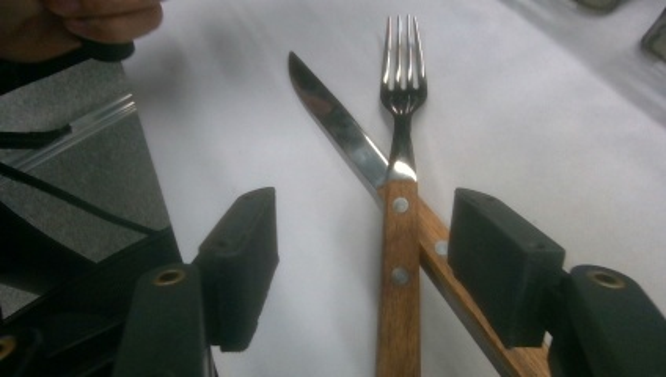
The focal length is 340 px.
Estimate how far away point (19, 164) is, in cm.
111.0
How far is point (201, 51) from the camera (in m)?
0.22
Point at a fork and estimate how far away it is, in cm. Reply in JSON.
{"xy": [402, 91], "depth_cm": 17.7}
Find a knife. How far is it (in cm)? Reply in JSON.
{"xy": [517, 362], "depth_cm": 11.2}
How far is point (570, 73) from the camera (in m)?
0.17
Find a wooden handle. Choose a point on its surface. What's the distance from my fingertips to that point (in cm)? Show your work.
Where the fingertips would meet: pixel (359, 208), depth: about 11.2 cm
Wooden handle: pixel (398, 340), depth: about 11.8 cm
Forward = object depth - fingertip depth = 11.8 - 11.2 = 0.6 cm
Right of the fingertips: about 1.4 cm
Down from the fingertips: about 4.6 cm
Total distance = sqrt(forward^2 + right^2 + down^2) = sqrt(0.6^2 + 1.4^2 + 4.6^2) = 4.8 cm
